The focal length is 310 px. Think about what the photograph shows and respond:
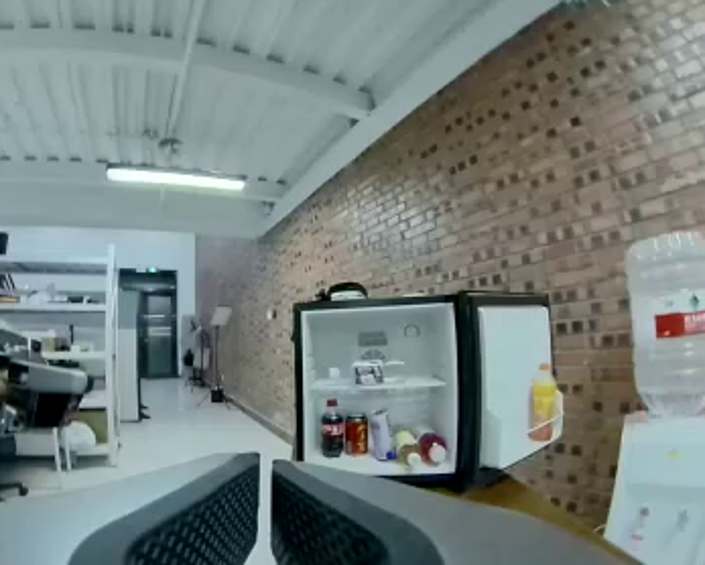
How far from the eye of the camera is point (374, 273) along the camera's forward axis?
2145 mm

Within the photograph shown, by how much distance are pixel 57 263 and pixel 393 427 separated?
3.097 metres

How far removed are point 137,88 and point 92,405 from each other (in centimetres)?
270.0

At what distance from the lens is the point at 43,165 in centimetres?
197.4

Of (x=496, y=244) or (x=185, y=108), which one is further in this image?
(x=185, y=108)

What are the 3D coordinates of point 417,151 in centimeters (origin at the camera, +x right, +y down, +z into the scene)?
(41.5, -79.4, 185.6)

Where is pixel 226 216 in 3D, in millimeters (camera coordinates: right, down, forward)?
(-1497, -831, 3475)

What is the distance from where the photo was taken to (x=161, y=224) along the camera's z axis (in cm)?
301.7

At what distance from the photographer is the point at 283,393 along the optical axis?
313.7cm

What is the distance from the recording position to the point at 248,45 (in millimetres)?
1613

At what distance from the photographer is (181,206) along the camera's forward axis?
3159 mm

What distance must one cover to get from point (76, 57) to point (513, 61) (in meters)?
2.298

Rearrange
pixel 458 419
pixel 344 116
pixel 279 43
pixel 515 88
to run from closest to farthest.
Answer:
pixel 458 419 < pixel 515 88 < pixel 279 43 < pixel 344 116

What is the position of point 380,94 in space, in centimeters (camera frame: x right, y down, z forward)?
(26.3, -139.9, 217.3)

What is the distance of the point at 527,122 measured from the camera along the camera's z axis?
52.05 inches

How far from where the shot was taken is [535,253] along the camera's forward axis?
1319 millimetres

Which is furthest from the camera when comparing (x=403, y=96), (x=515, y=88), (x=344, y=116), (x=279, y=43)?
(x=344, y=116)

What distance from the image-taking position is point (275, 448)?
2966 mm

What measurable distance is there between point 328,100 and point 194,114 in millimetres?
1072

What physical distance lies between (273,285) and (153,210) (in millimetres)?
1666

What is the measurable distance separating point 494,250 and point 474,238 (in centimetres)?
13.1

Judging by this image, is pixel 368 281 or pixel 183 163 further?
pixel 183 163

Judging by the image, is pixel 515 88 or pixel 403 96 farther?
pixel 403 96
